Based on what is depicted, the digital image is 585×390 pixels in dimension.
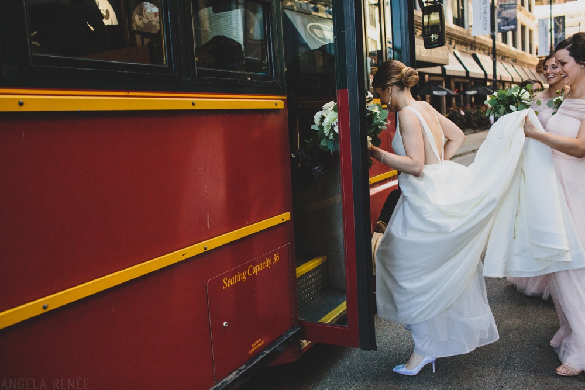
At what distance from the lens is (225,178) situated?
7.58ft

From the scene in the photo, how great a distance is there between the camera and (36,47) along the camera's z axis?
5.02 feet

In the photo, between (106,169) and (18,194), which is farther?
(106,169)

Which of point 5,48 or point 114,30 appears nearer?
point 5,48

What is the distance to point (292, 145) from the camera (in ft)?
11.0

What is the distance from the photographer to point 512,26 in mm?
18266

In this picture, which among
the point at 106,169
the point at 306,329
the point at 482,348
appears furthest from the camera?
the point at 482,348

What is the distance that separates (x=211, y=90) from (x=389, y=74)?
1283mm

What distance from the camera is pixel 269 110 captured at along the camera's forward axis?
2.63 metres

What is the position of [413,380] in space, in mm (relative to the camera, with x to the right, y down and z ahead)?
(737, 1131, 3027)

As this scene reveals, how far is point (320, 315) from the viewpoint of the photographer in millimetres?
3127

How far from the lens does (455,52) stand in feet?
83.6

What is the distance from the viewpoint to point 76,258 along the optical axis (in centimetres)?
164

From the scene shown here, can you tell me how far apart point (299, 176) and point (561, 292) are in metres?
1.77

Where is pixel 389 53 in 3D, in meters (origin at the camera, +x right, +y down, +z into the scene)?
(0.83, -1.21, 4.23)

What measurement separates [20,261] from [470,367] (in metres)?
2.71

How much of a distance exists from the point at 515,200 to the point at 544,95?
5.99ft

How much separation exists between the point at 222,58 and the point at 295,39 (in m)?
1.28

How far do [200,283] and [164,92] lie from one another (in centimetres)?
83

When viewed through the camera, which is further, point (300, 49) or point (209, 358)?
point (300, 49)

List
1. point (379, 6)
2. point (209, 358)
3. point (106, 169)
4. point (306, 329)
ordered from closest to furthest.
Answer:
point (106, 169), point (209, 358), point (306, 329), point (379, 6)

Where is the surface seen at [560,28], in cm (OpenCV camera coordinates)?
(1265, -786, 2341)

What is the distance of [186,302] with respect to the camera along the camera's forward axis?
6.86 feet
